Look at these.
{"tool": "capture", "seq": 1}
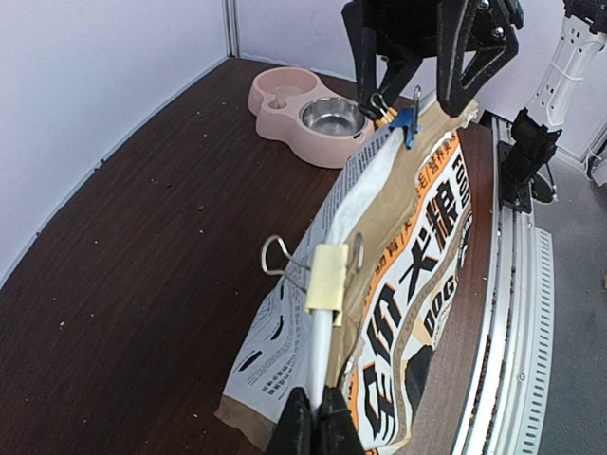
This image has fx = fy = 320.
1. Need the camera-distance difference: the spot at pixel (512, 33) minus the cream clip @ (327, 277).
30mm
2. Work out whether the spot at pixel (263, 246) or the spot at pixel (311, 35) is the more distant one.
the spot at pixel (311, 35)
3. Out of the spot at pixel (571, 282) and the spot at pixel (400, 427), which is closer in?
the spot at pixel (400, 427)
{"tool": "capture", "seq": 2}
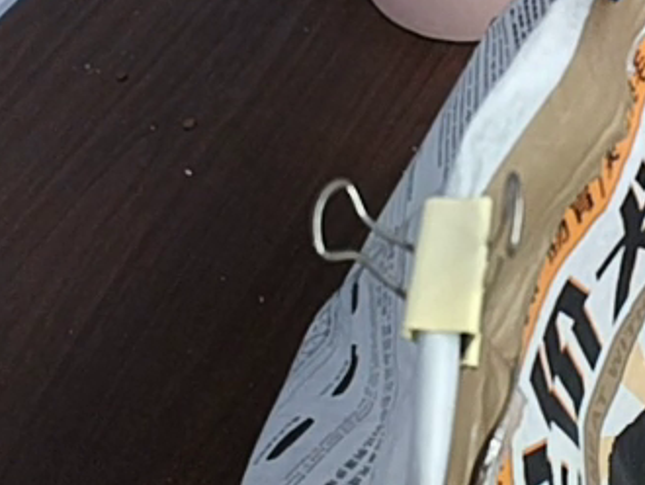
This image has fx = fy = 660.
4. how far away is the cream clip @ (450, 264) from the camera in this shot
100mm
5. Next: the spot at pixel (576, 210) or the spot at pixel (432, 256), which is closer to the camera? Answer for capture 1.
the spot at pixel (432, 256)
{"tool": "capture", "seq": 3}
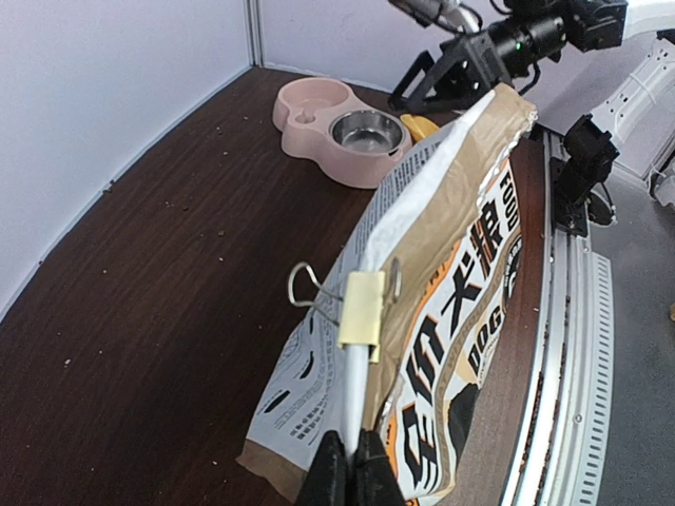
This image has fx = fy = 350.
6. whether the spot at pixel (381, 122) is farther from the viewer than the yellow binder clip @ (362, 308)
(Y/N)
Y
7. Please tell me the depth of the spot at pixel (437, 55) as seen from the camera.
654mm
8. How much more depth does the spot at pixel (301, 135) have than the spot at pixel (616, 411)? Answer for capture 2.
270mm
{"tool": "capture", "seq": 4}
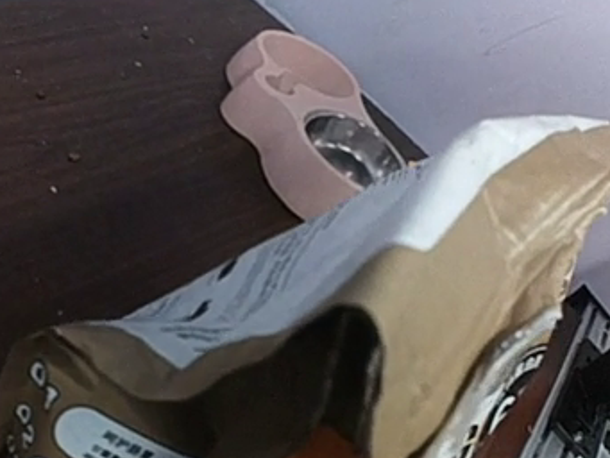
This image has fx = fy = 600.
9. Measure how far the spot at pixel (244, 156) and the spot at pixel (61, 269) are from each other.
244mm
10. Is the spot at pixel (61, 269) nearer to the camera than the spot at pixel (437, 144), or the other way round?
the spot at pixel (61, 269)
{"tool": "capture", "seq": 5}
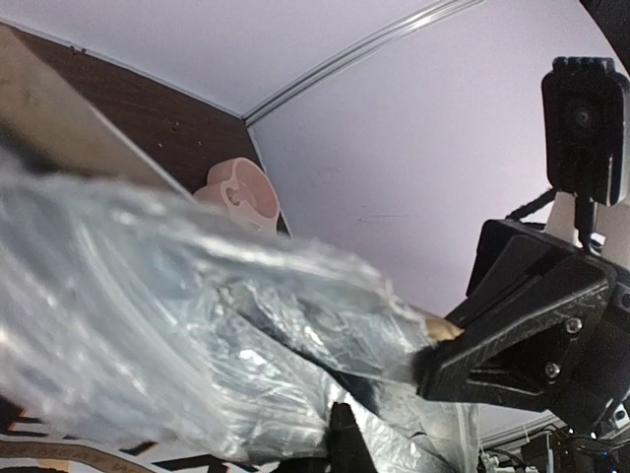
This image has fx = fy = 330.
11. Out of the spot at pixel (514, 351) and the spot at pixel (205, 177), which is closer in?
the spot at pixel (514, 351)
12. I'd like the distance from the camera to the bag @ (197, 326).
71mm
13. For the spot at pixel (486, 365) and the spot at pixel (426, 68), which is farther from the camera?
the spot at pixel (426, 68)
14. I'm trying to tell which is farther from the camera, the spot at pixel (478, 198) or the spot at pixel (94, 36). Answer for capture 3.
the spot at pixel (94, 36)
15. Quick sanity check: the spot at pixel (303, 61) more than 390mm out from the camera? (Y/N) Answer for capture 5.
Y
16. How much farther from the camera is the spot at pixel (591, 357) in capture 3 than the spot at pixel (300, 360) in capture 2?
139mm
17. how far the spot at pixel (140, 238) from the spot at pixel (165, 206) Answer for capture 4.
45mm
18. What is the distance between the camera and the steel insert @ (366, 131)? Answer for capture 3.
574mm
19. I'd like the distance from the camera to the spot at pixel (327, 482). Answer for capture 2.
144mm
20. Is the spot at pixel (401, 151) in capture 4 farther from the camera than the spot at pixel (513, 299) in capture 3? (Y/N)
Y
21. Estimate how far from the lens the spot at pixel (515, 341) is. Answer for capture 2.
127mm
